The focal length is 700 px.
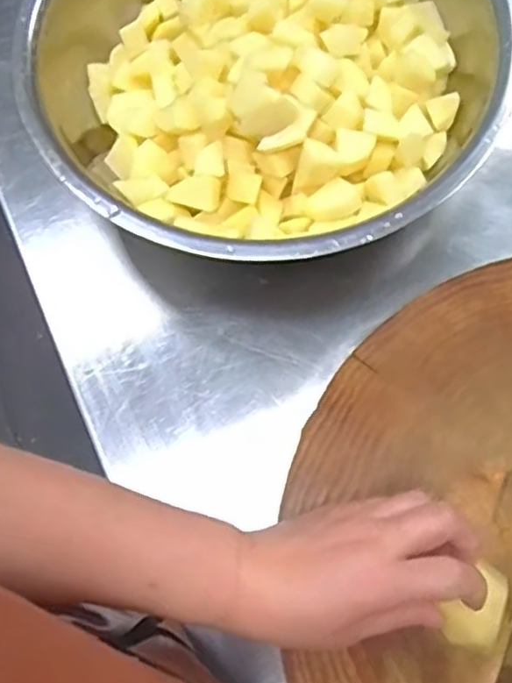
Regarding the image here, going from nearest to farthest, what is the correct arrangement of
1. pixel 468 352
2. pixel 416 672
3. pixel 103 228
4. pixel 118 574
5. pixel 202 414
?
1. pixel 118 574
2. pixel 416 672
3. pixel 468 352
4. pixel 202 414
5. pixel 103 228

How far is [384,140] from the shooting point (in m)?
0.561

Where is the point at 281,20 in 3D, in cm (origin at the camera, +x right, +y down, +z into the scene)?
(2.2, -27.1, 58.2)

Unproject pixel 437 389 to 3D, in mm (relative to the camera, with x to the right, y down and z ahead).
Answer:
(118, 31, 450)

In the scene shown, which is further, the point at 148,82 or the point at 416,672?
the point at 148,82

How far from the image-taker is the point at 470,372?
45.2 cm

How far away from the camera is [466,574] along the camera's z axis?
347 mm

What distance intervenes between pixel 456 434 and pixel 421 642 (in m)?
0.125

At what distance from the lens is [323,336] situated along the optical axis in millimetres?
572

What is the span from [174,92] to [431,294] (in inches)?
11.07

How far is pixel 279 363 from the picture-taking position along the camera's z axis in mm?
565

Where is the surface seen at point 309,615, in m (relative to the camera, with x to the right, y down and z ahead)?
(0.028, 0.143, 0.366)

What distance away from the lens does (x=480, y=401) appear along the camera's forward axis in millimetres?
446

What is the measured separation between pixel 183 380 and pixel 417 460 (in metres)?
0.205

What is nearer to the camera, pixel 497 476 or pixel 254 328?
pixel 497 476

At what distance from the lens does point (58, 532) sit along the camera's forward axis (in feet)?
1.066

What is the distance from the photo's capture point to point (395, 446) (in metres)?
0.441

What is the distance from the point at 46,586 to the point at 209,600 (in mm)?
83

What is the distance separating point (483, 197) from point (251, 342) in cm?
23.6

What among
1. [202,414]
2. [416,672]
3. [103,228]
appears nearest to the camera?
[416,672]

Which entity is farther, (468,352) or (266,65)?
(266,65)

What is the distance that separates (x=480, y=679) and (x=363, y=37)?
1.618ft

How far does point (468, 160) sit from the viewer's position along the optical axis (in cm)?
47.5
